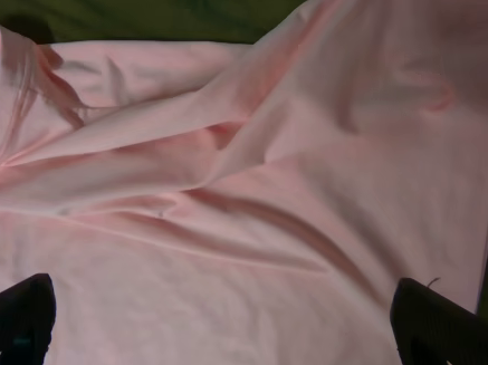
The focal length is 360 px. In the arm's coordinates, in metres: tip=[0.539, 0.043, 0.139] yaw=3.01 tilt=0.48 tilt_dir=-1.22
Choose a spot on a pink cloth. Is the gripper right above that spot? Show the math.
Pink cloth: pixel (225, 183)
Where the gripper would land: (277, 226)
Offset right in the image ≈ -0.035 m
Offset up in the image ≈ 0.028 m
Image right, in the arm's axes = (cos(yaw), sin(yaw)) = (cos(3.01), sin(3.01)) = (-0.991, 0.131)
Image up, in the arm's axes = (-sin(yaw), cos(yaw)) = (-0.131, -0.991)
Move = offset right × image right + offset up × image up = -0.035 × (-0.991, 0.131) + 0.028 × (-0.131, -0.991) = (0.031, -0.032) m
Goal = tip + move = (0.539, 0.043) + (0.031, -0.032) = (0.570, 0.011) m
Length of the move = √(0.031² + (-0.032)²) = 0.045 m
Lined up (within 0.02 m)? 0.045 ≥ 0.02, so no
